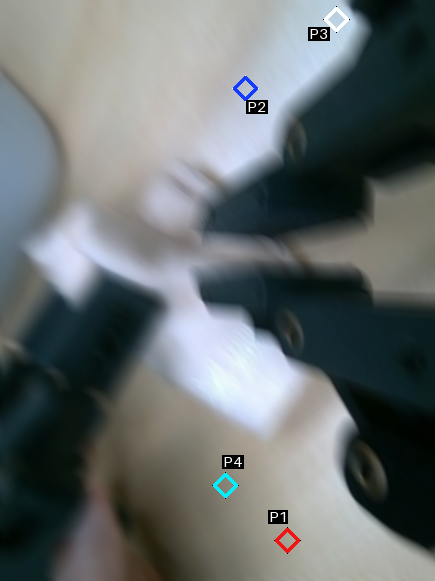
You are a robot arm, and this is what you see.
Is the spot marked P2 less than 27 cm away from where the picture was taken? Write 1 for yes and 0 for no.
1
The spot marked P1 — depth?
14.3 cm
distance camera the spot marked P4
15.3 cm
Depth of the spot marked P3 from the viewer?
10.8 cm
